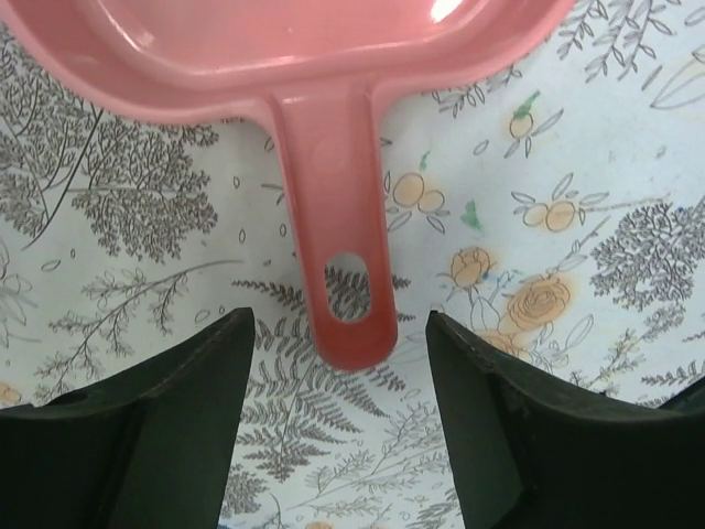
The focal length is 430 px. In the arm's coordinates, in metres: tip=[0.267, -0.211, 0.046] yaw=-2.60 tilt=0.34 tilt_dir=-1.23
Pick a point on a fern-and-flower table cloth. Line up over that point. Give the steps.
Fern-and-flower table cloth: at (544, 182)
Where the gripper would land: (339, 320)
Offset right in the image ≈ 0.076 m
Offset up in the image ≈ 0.039 m
Image right, in the arm's axes = (cos(yaw), sin(yaw)) = (cos(-2.60), sin(-2.60)) = (-0.857, -0.516)
Image up, in the arm's axes = (-sin(yaw), cos(yaw)) = (0.516, -0.857)
Move = offset right · image right + offset up · image up = 0.076 · (-0.857, -0.516) + 0.039 · (0.516, -0.857) = (-0.045, -0.073) m
Goal = tip + move = (0.267, -0.211) + (-0.045, -0.073) = (0.222, -0.284) m
Length of the move = √((-0.045)² + (-0.073)²) = 0.086 m
Lined up before moving (within 0.02 m)? 0.086 ≥ 0.02, so no
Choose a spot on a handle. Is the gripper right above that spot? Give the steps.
Handle: at (326, 140)
Where the gripper would land: (339, 320)
Offset right in the image ≈ -0.004 m
Offset up in the image ≈ 0.065 m
Image right, in the arm's axes = (cos(yaw), sin(yaw)) = (cos(-2.60), sin(-2.60)) = (-0.857, -0.516)
Image up, in the arm's axes = (-sin(yaw), cos(yaw)) = (0.516, -0.857)
Move = offset right · image right + offset up · image up = -0.004 · (-0.857, -0.516) + 0.065 · (0.516, -0.857) = (0.037, -0.054) m
Goal = tip + move = (0.267, -0.211) + (0.037, -0.054) = (0.304, -0.265) m
Length of the move = √(0.037² + (-0.054)²) = 0.065 m
Lined up (within 0.02 m)? 0.065 ≥ 0.02, so no
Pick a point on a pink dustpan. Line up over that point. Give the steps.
Pink dustpan: at (312, 68)
Where the gripper would land: (339, 320)
Offset right in the image ≈ -0.007 m
Offset up in the image ≈ 0.078 m
Image right, in the arm's axes = (cos(yaw), sin(yaw)) = (cos(-2.60), sin(-2.60)) = (-0.857, -0.516)
Image up, in the arm's axes = (-sin(yaw), cos(yaw)) = (0.516, -0.857)
Move = offset right · image right + offset up · image up = -0.007 · (-0.857, -0.516) + 0.078 · (0.516, -0.857) = (0.046, -0.063) m
Goal = tip + move = (0.267, -0.211) + (0.046, -0.063) = (0.313, -0.274) m
Length of the move = √(0.046² + (-0.063)²) = 0.078 m
Lined up before moving (within 0.02 m)? 0.078 ≥ 0.02, so no
